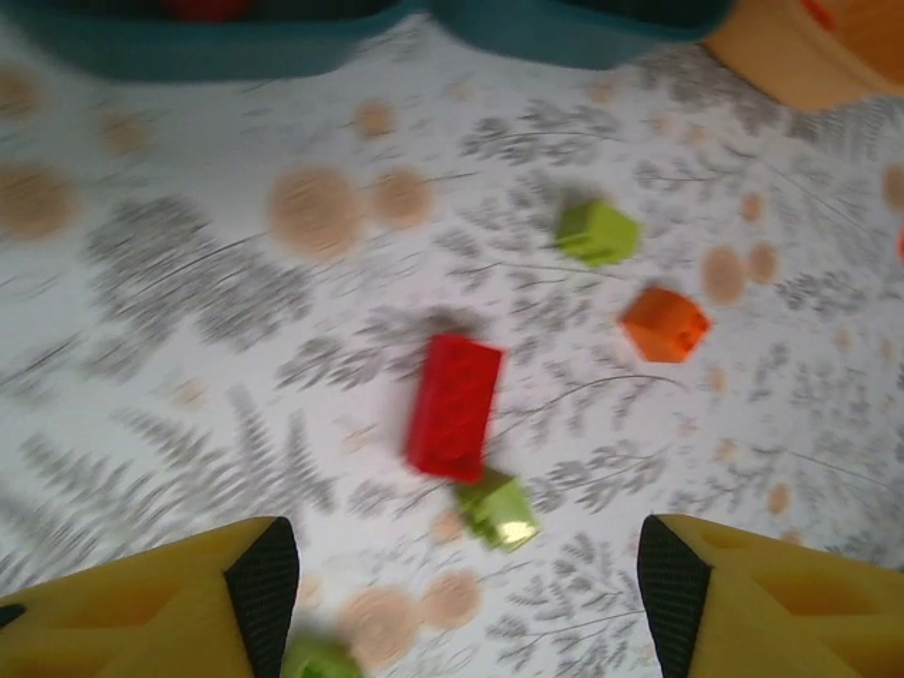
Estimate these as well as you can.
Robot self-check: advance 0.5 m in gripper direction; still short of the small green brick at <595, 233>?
no
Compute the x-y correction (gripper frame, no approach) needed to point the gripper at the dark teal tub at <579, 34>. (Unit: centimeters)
right by 5.2 cm / up by 8.8 cm
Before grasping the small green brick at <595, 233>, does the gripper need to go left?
no
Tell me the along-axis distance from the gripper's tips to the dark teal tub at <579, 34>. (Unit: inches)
roughly 8.2 in
